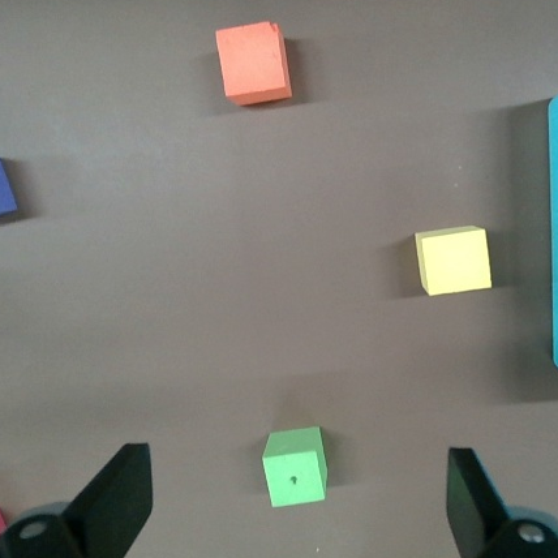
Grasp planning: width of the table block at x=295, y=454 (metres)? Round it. 0.07 m
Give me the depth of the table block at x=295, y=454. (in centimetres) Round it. 55 cm
